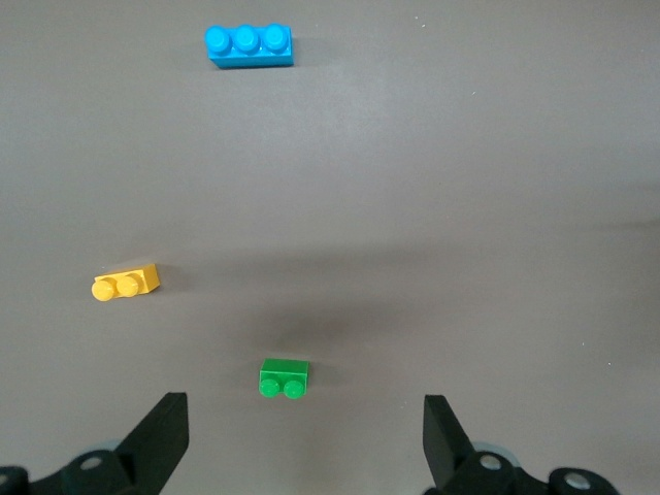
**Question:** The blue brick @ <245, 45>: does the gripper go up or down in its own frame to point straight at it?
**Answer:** You'd move up.

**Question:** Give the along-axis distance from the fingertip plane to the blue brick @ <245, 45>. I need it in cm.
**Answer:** 29.7 cm ahead.

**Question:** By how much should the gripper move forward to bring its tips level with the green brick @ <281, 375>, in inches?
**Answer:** About 13.9 in.

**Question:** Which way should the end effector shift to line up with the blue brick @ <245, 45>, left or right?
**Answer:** Hmm, left.

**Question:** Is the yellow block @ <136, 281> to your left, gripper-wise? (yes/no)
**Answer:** Yes

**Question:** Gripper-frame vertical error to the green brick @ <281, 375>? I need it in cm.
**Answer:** Go 13.3 cm down.

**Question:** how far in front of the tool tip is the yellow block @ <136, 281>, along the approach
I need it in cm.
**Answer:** Around 32.9 cm to go.

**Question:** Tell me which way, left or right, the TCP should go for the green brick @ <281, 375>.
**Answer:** Confirmed: left.

